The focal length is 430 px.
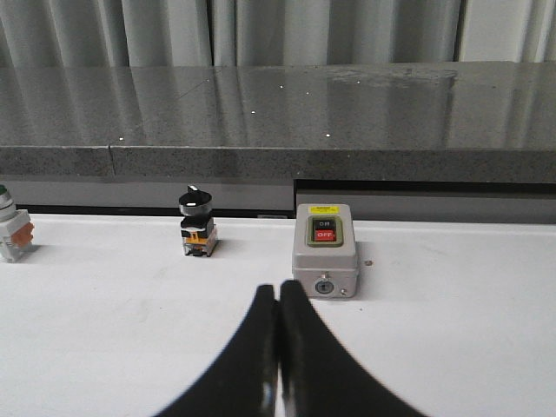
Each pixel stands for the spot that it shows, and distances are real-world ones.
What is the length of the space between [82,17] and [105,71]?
0.19 metres

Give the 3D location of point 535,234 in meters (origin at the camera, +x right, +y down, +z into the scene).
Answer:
(0.294, 0.040, 0.487)

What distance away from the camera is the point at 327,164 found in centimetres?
49.1

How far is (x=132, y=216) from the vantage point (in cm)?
55.7

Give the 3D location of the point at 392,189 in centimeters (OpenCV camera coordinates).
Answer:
(14.0, -1.0, 51.3)

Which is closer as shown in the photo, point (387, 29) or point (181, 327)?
point (181, 327)

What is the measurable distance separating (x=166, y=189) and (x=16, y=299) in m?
0.20

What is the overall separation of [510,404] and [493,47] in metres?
0.91

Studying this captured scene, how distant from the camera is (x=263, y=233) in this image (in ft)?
1.66

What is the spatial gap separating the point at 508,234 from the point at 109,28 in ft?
3.26

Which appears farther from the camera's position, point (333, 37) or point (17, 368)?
point (333, 37)

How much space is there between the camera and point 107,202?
566 mm

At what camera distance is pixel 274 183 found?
52.6 centimetres

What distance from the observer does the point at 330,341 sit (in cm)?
8.2

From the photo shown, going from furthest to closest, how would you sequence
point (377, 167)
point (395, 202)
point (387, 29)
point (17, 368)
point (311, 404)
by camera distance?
1. point (387, 29)
2. point (395, 202)
3. point (377, 167)
4. point (17, 368)
5. point (311, 404)

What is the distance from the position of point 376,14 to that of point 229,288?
85.1 centimetres

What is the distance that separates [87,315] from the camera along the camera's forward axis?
0.39 meters

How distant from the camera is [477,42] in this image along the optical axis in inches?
38.77

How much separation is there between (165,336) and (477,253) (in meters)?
0.33

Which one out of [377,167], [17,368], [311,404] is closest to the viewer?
[311,404]

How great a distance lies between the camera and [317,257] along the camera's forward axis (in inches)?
14.76

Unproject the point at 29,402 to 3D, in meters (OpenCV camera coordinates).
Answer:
(-0.175, 0.145, 0.306)

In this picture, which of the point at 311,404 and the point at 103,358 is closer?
the point at 311,404
